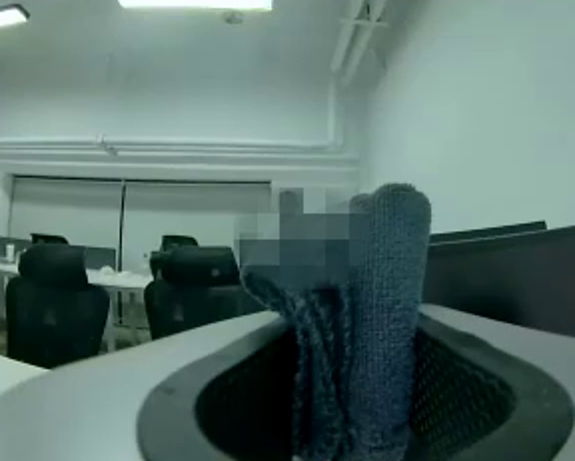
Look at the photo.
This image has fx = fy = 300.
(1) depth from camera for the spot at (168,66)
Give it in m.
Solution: Around 3.131 m.
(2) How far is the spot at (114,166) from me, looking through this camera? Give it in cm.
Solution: Around 331.4 cm.
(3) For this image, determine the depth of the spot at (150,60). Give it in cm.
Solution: Around 312.4 cm.
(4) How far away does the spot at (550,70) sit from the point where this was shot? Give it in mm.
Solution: Around 740 mm.
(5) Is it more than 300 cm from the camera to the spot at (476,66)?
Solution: No.
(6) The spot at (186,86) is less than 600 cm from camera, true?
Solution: Yes.
